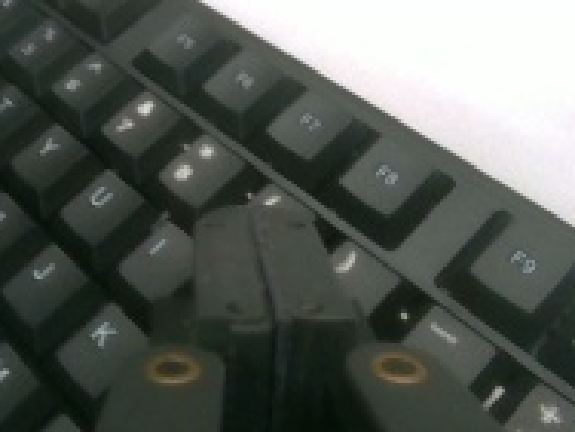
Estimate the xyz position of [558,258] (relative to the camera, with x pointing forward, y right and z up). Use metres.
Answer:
(0.119, 0.045, -0.007)

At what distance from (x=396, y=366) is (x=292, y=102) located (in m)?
0.08

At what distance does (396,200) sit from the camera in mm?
126

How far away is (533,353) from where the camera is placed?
0.12 meters

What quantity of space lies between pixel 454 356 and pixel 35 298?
75mm

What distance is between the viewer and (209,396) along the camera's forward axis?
0.06 meters

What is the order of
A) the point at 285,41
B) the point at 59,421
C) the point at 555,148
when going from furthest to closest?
the point at 285,41 → the point at 555,148 → the point at 59,421

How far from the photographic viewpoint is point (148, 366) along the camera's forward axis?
0.07m

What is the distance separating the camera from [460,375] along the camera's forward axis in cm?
11.0

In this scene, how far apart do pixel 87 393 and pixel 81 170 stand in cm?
4.9

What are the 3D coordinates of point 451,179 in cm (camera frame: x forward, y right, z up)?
(13.1, 3.0, 0.7)

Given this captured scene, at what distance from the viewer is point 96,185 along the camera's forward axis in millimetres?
133

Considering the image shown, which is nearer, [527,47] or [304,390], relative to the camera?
[304,390]

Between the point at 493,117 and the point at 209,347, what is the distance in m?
0.11

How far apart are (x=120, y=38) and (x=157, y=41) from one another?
13 millimetres

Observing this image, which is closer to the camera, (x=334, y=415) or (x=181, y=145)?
(x=334, y=415)

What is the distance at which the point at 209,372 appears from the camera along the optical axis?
0.223ft

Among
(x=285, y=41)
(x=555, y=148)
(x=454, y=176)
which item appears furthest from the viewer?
(x=285, y=41)

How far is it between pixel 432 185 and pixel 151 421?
0.273 feet

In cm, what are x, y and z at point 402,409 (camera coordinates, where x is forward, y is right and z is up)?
(6.4, 1.0, -1.8)

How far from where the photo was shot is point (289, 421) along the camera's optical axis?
7.9 cm

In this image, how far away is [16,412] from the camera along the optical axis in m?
0.11

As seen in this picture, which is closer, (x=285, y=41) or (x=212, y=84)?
(x=212, y=84)
